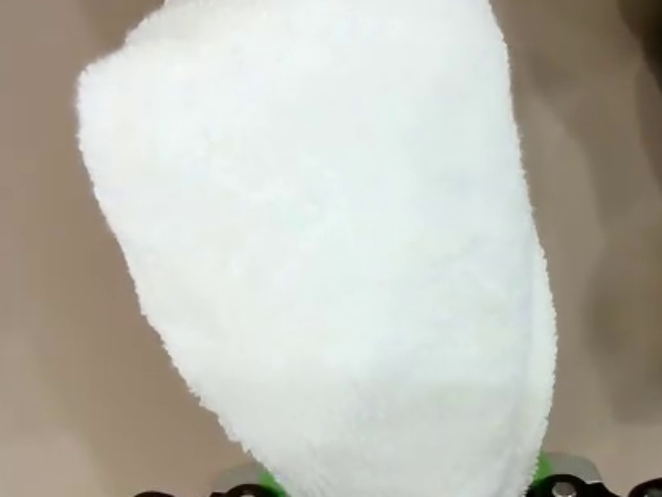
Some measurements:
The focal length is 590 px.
sensor-to-white towel seen at (337,251) distance = 80 millimeters.
3D distance between the white towel seen at (337,251) and the point at (387,471) = 40 millimeters.
the point at (594,170) or the point at (458,379) in front = The point at (458,379).
the point at (135,449) range from camera = 169 millimeters.
the point at (640,342) depth from viewpoint = 202 millimeters.
closer one (the point at (118,5), the point at (525,143)) = The point at (118,5).
